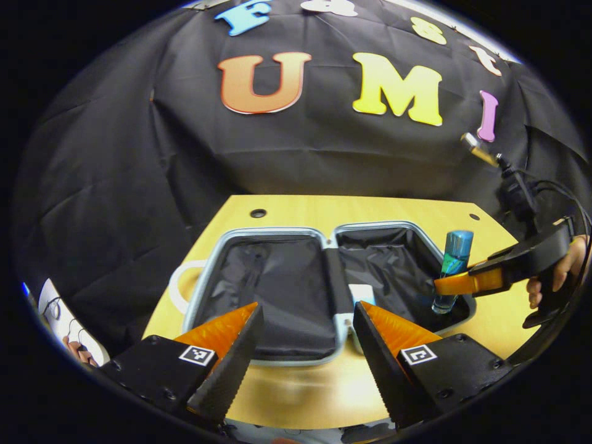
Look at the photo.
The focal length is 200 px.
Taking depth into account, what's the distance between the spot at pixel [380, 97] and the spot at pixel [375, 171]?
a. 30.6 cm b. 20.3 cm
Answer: a
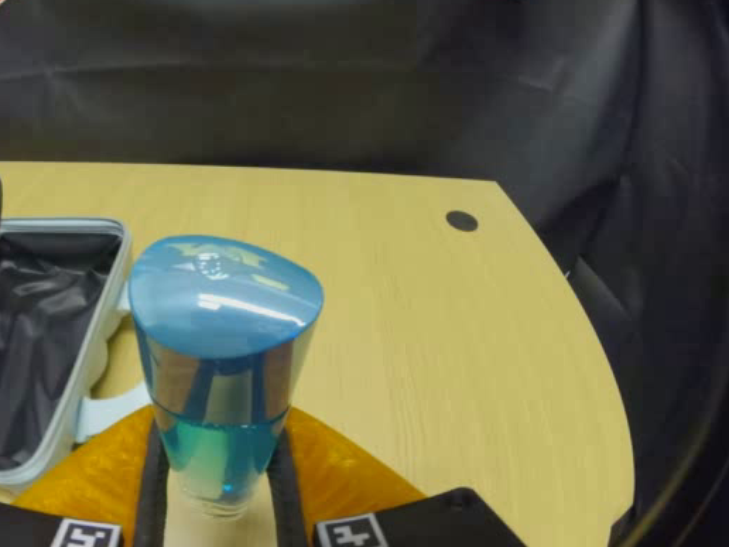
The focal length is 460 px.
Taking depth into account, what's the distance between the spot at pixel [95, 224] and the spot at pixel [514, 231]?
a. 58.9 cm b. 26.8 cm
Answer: a
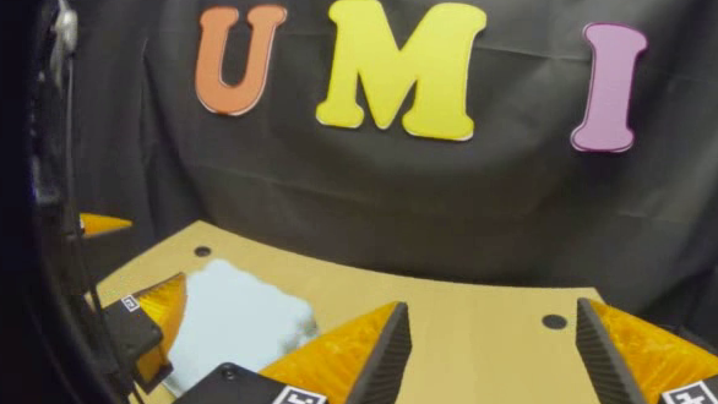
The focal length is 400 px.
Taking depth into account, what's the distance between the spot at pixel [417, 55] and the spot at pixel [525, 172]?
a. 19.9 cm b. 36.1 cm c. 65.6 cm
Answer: b
